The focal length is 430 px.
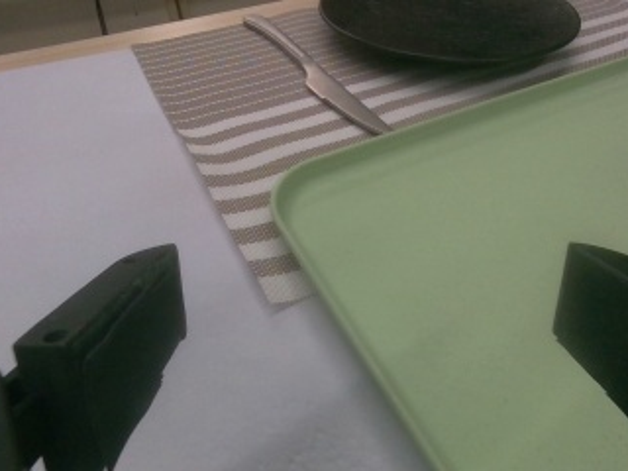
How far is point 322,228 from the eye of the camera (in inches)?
8.05

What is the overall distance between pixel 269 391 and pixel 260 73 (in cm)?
24.4

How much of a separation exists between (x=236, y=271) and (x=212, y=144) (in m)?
0.101

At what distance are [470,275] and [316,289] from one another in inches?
2.68

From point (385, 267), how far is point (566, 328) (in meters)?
0.104

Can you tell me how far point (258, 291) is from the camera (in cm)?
18.3

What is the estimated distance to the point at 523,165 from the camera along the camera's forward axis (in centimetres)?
23.3

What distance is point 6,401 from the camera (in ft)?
0.185

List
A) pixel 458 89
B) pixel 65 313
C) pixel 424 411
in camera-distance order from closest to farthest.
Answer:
pixel 65 313 → pixel 424 411 → pixel 458 89

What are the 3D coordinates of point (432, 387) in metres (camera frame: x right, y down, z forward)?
(0.043, 0.055, 0.152)

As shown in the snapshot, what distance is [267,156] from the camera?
0.815ft

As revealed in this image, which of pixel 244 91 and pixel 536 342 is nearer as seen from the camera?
pixel 536 342

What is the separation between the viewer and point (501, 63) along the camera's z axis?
0.940ft

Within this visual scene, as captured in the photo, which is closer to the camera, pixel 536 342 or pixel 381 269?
pixel 536 342

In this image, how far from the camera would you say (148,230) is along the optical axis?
0.691ft

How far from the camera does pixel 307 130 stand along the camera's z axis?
0.872 ft

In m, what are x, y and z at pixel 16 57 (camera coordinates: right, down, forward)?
(-0.266, -0.159, 0.388)
